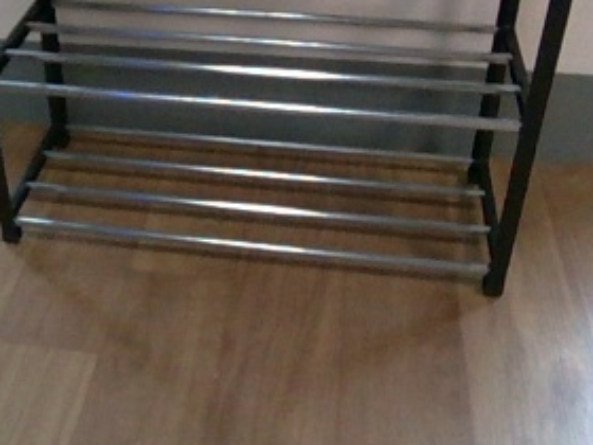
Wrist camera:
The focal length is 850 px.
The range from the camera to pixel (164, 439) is 74.7 cm.
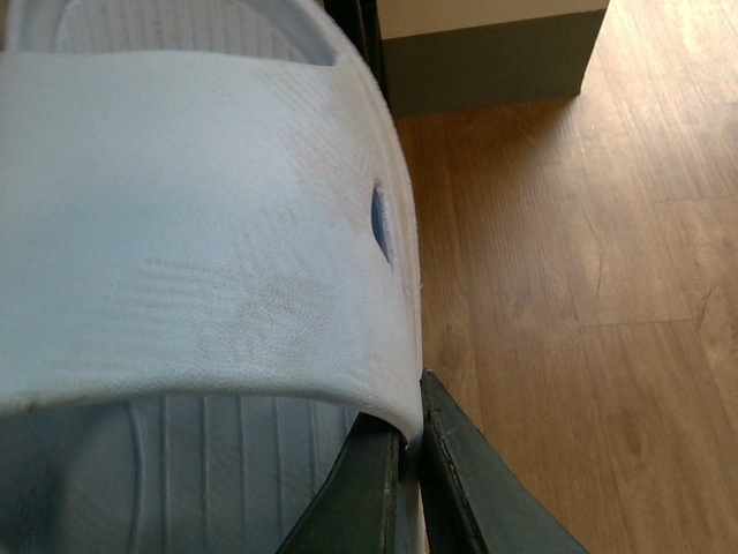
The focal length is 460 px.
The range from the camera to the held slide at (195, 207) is 7.0 cm.
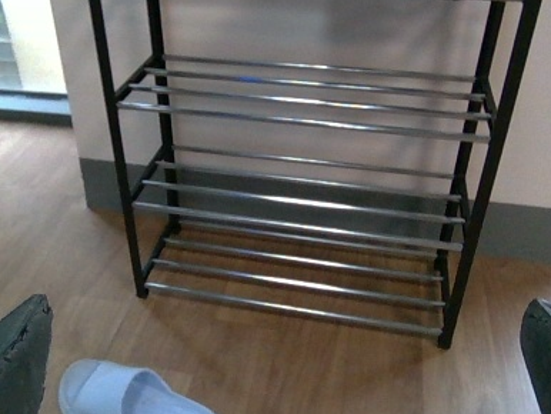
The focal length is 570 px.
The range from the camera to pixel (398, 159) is 96.3 cm.
